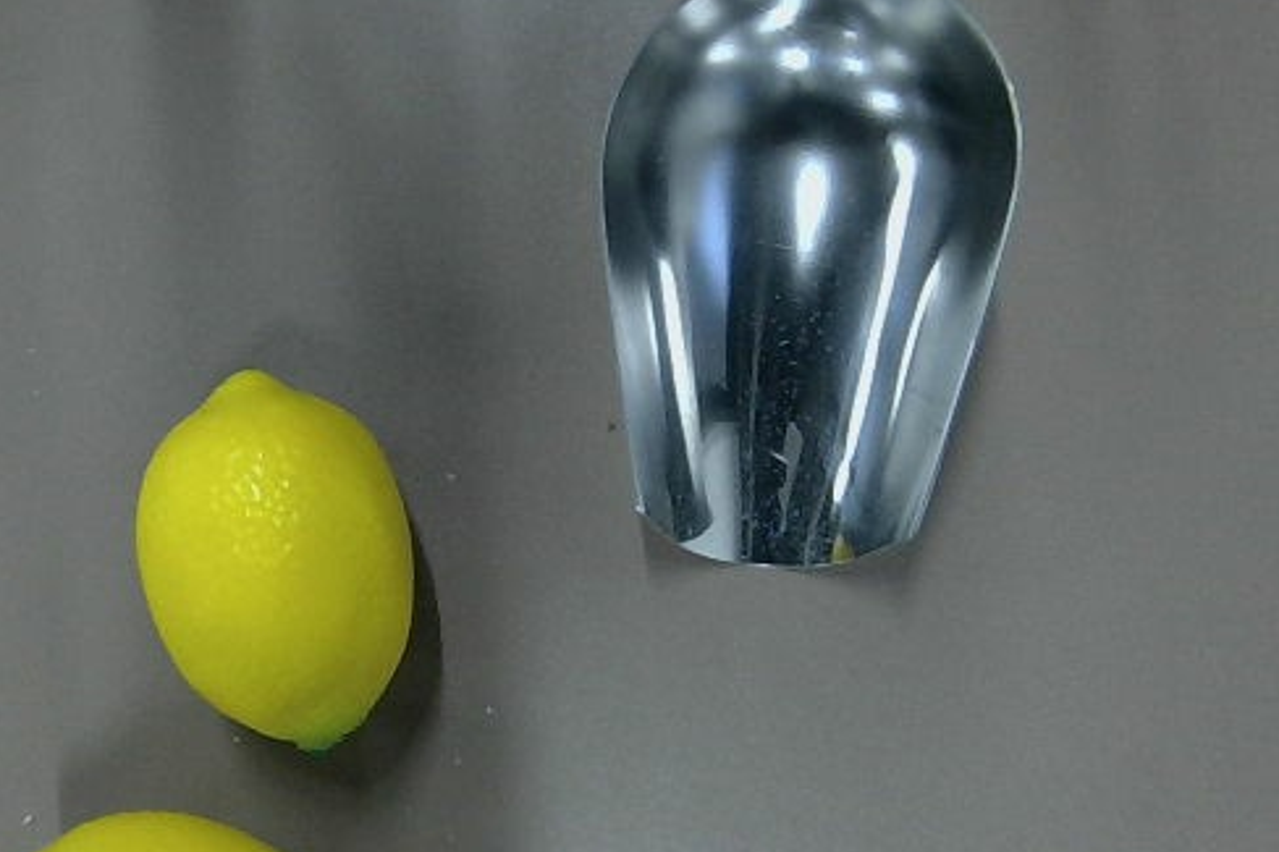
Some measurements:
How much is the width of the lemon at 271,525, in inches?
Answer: My estimate is 2.8 inches.
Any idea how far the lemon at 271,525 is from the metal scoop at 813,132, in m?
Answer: roughly 0.155 meters
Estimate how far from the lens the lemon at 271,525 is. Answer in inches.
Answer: Approximately 10.8 inches.
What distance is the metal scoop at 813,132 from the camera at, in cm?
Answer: 28.2 centimeters from the camera.
